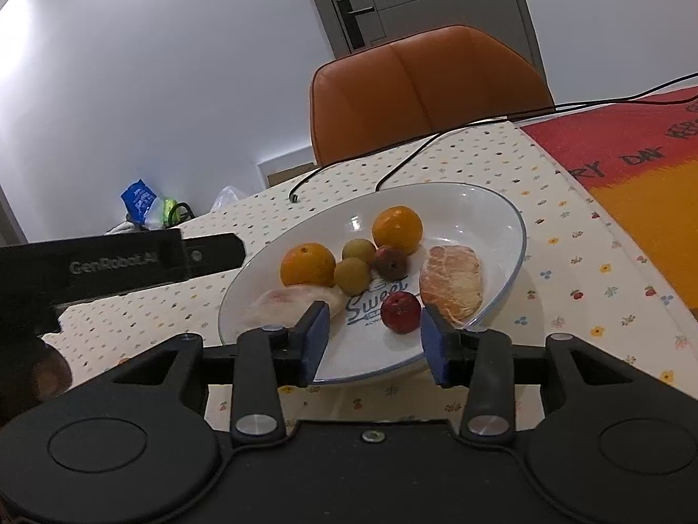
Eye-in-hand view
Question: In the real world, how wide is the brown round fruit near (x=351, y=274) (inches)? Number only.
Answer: 1.0

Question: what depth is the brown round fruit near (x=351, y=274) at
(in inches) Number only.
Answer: 10.6

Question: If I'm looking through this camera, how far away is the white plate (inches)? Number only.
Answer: 10.7

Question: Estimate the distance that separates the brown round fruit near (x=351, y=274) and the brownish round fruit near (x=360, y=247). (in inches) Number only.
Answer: 0.9

